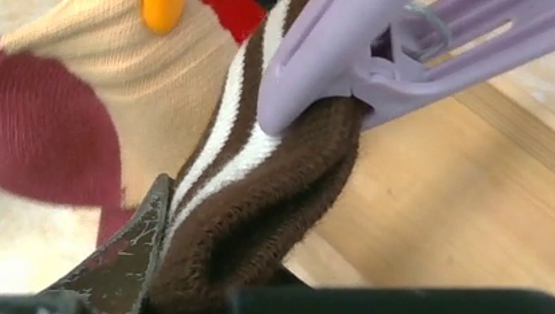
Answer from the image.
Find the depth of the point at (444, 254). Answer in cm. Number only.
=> 51.1
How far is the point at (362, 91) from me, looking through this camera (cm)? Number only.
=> 10.7
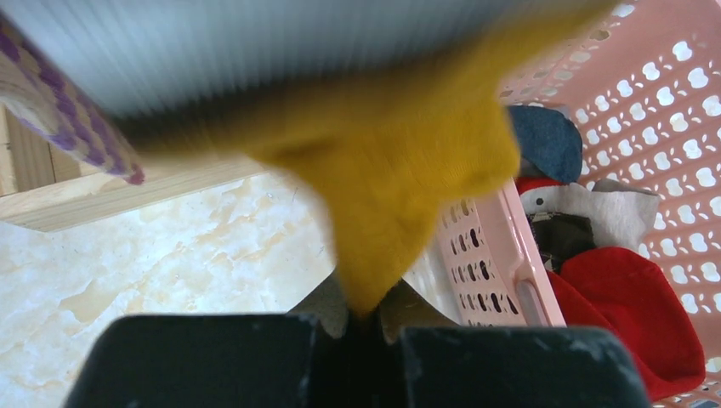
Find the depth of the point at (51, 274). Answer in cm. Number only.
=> 29.3
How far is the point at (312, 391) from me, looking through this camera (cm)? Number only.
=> 3.3
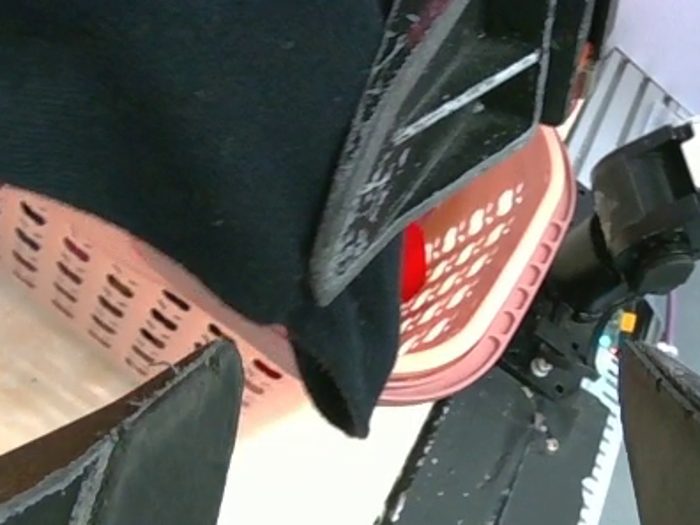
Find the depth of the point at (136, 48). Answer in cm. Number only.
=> 11.7
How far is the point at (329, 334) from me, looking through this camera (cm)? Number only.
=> 16.8
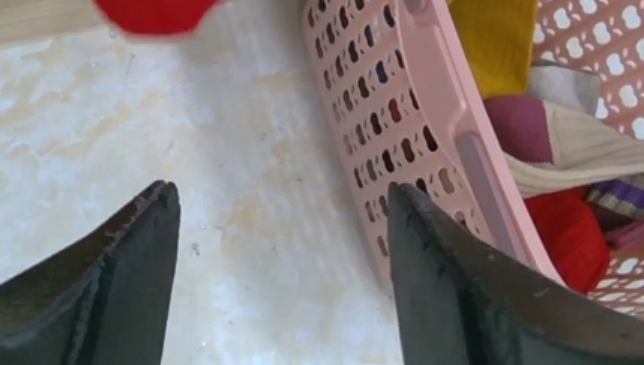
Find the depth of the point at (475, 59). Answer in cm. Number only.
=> 41.3
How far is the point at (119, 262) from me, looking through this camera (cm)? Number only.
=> 9.8
